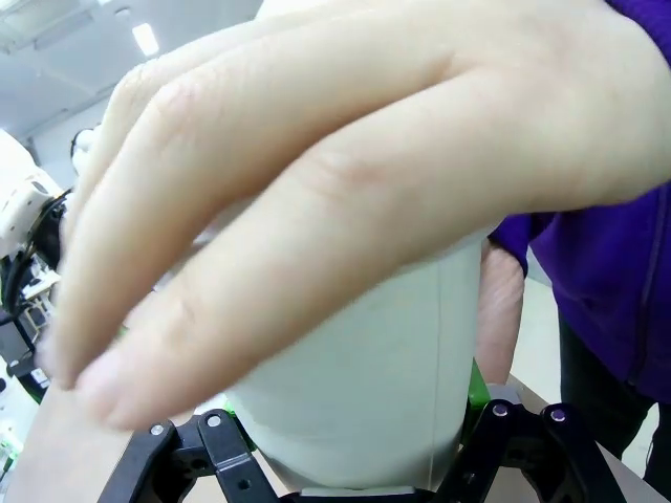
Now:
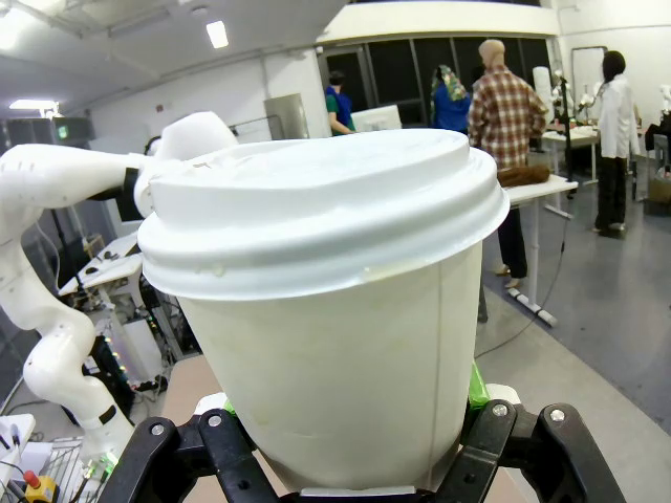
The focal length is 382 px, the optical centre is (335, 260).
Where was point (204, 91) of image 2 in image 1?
hidden
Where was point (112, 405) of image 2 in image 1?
[5, 373]
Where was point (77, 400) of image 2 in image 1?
out of view
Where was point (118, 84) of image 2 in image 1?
[56, 105]
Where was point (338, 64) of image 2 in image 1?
hidden
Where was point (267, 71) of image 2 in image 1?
hidden
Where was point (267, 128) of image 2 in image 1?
hidden
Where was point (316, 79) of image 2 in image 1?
hidden
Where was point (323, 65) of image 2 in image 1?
hidden
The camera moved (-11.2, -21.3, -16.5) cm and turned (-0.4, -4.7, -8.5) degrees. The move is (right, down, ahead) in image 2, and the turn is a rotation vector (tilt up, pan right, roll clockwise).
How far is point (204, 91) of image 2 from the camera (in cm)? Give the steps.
In image 1: hidden, so can't triangulate
Estimated depth ~ 558.7 cm
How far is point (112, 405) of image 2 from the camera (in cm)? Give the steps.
In image 1: (5, 373)
Lens distortion: too large to triangulate
Estimated depth ~ 73.9 cm
